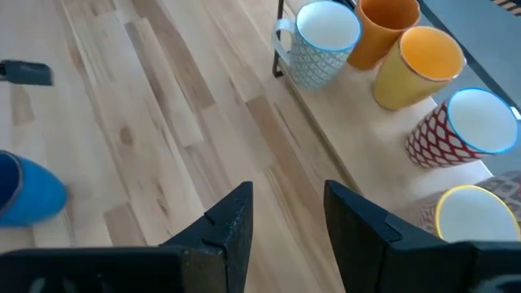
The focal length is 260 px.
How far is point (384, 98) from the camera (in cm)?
40.0
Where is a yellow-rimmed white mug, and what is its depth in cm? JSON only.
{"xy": [461, 214], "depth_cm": 25.8}
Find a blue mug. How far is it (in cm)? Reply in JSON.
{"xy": [33, 191], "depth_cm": 30.4}
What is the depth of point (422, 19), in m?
1.706
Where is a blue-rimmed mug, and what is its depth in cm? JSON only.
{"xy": [324, 29], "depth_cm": 34.9}
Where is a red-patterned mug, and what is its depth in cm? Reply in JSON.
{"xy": [467, 130], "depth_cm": 29.4}
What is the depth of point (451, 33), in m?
1.684
